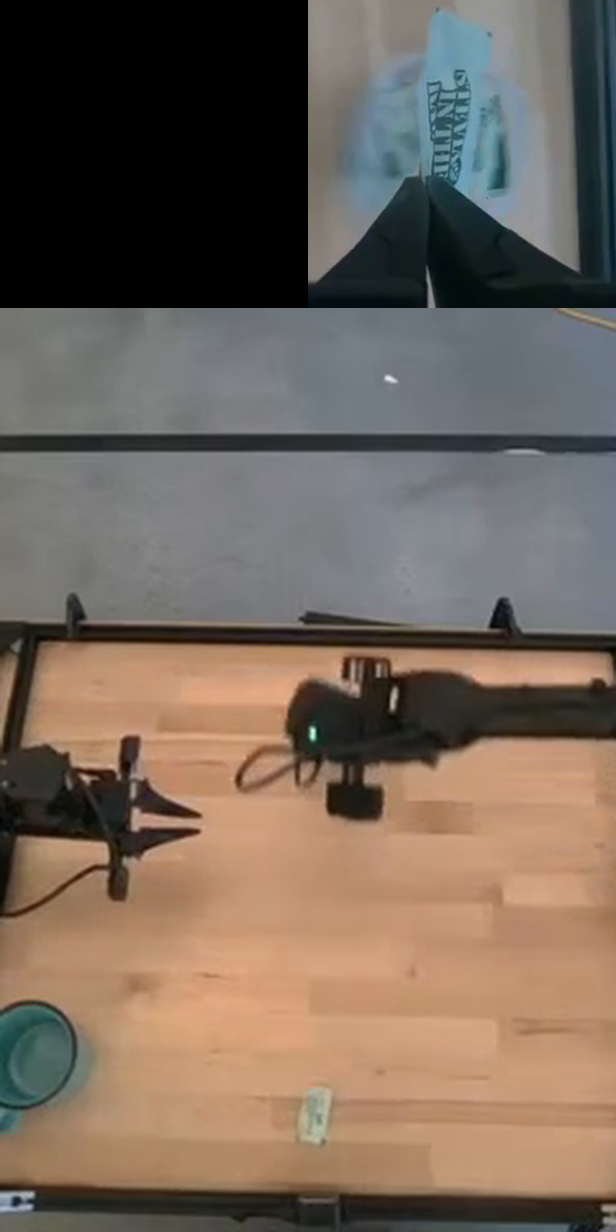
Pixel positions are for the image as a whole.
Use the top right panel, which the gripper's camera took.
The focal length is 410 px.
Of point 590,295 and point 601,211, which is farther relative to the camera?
point 601,211

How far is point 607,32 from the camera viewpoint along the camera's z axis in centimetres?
30.3

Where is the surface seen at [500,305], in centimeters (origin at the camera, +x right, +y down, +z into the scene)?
(0.4, 1.9, 5.4)

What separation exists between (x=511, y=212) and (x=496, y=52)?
0.109 m

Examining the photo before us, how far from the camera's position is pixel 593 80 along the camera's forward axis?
0.308 meters

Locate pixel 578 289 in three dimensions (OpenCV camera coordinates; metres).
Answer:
(0.010, 0.012, 0.039)

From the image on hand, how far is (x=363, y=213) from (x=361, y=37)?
9.8 centimetres

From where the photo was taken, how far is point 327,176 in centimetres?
21.3

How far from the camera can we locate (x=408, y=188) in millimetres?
92

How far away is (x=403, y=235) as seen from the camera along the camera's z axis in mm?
70

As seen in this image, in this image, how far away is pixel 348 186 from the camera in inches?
8.69

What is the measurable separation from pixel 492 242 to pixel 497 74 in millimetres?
217

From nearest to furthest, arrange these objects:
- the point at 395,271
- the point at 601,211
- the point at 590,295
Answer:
1. the point at 590,295
2. the point at 395,271
3. the point at 601,211

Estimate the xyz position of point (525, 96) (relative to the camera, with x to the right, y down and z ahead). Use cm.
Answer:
(4.1, -3.9, 29.3)

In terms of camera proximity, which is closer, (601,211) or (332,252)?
(332,252)

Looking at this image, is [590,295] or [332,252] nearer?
[590,295]

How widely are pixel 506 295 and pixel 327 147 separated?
177 mm

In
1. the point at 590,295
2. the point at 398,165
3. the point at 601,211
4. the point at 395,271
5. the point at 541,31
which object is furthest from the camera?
the point at 601,211

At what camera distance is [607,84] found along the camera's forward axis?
0.310 meters

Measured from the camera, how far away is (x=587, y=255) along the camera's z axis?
0.338 m

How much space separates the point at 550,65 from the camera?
304mm

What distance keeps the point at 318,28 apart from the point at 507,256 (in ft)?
0.578

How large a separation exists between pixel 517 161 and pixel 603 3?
12.3 cm
